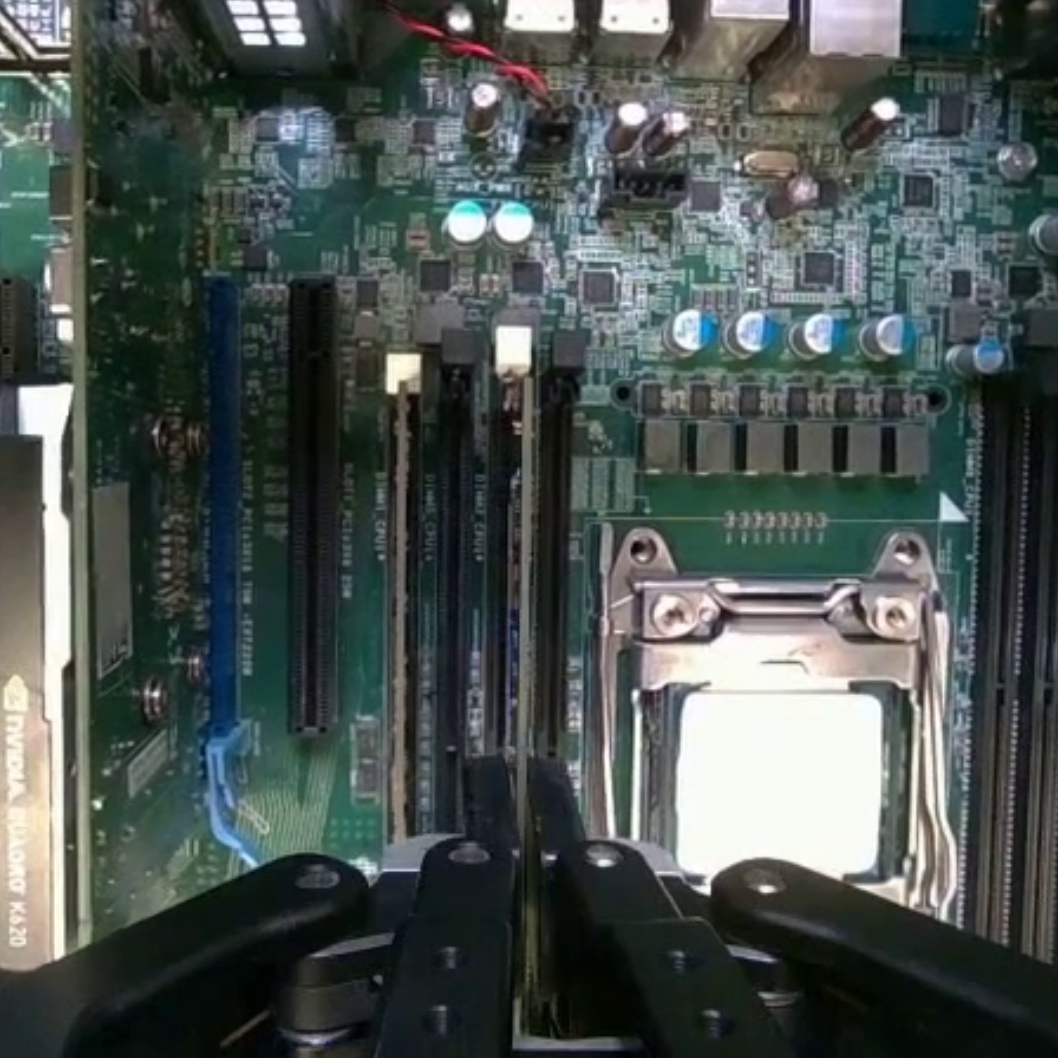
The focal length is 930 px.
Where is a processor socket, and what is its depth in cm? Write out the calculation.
Pixel: (778, 728)
Edge pixels: (596, 716), (943, 722)
Apparent size = sqrt((943 - 596)^2 + (722 - 716)^2) = 347 px
True size: about 7.3 cm
Distance from the camera = focal length * true size / apparent size = 930 * 7.3 / 347 = 19.6 cm
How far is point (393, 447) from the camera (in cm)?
17.8
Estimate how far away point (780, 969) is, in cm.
9.5
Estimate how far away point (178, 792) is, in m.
0.16
